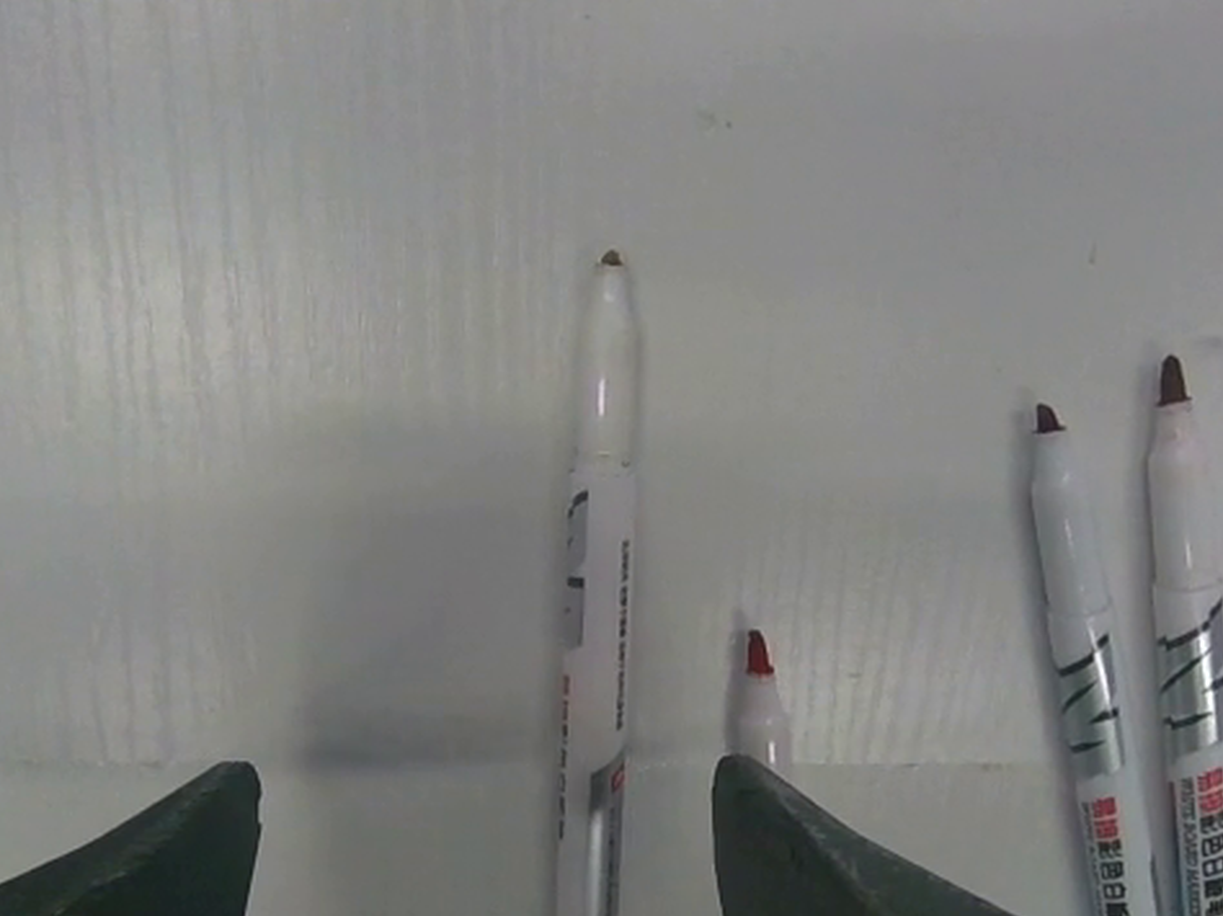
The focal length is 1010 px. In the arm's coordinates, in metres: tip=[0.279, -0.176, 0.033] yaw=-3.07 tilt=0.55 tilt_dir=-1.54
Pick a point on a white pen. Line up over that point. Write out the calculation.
White pen: pixel (610, 354)
Spot straight below the gripper: (485, 730)
Offset right in the picture ~ 0.019 m
Offset up in the picture ~ 0.060 m
Picture right, in the arm's axes = (cos(yaw), sin(yaw)) = (cos(-3.07), sin(-3.07)) = (-0.997, -0.072)
Picture up, in the arm's axes = (-sin(yaw), cos(yaw)) = (0.072, -0.997)
Move = offset right * picture right + offset up * picture up = 0.019 * (-0.997, -0.072) + 0.060 * (0.072, -0.997) = (-0.015, -0.061) m
Goal = tip + move = (0.279, -0.176) + (-0.015, -0.061) = (0.264, -0.237) m
Distance to move = sqrt((-0.015)**2 + (-0.061)**2) = 0.063 m
Lined up before moving (within 0.02 m)? 0.063 >= 0.02, so no
